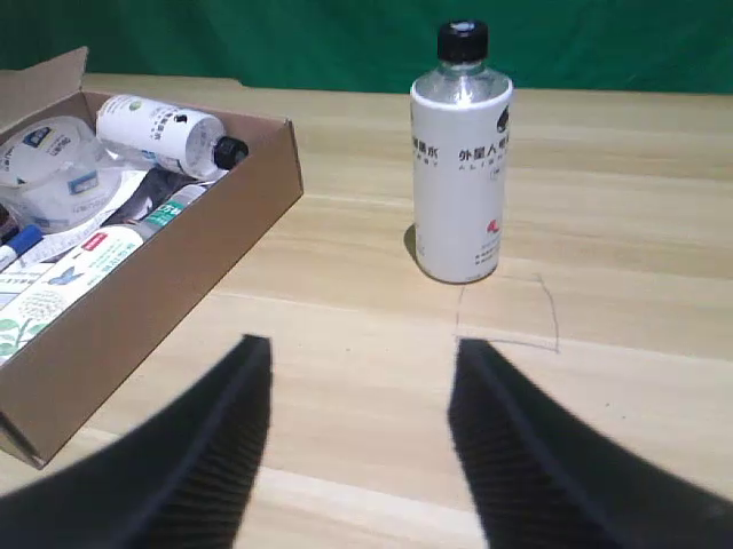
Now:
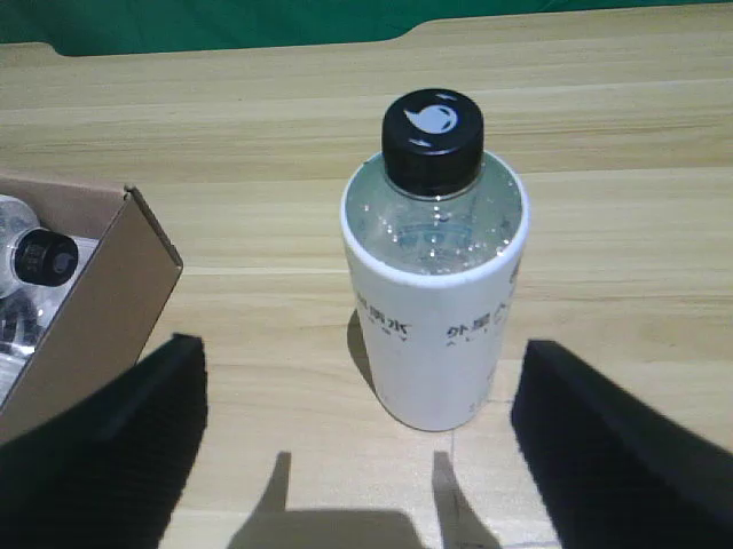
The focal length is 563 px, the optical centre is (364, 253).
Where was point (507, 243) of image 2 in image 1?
[497, 96]
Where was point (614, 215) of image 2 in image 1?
[608, 194]
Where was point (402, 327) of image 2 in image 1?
[435, 152]
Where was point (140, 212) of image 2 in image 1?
[290, 136]
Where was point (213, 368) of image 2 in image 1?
[317, 241]
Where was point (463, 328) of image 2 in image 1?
[468, 154]
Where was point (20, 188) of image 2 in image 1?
[223, 119]
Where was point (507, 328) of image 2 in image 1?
[515, 242]
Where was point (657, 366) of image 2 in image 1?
[616, 269]
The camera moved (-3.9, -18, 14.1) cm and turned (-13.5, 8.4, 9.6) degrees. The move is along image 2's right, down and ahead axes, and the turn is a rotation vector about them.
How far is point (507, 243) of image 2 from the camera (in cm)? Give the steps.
In image 1: (497, 96)
Lens distortion: small
Corrected for the turn = (497, 96) rotated by (13.5, -8.4, -9.6) degrees = (380, -70)
Parallax in y = -70 - 243 = -313 px
Pixels from centre = -70 - 253 = -323 px
Depth = (focal length * move down - pixels from centre * move ahead) / parallax = (563 * (-18) - (-323) * 14.1) / (-313) = (-10134 - (-4554.3)) / (-313) = -5579.7 / (-313) = 17.8 cm
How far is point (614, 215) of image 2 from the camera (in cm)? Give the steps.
In image 1: (608, 194)
Lens distortion: small
Corrected for the turn = (608, 194) rotated by (13.5, -8.4, -9.6) degrees = (503, 26)
Parallax in y = 26 - 215 = -189 px
Pixels from centre = 26 - 253 = -227 px
Depth = (focal length * move down - pixels from centre * move ahead) / parallax = (563 * (-18) - (-227) * 14.1) / (-189) = (-10134 - (-3200.7)) / (-189) = -6933.3 / (-189) = 36.7 cm
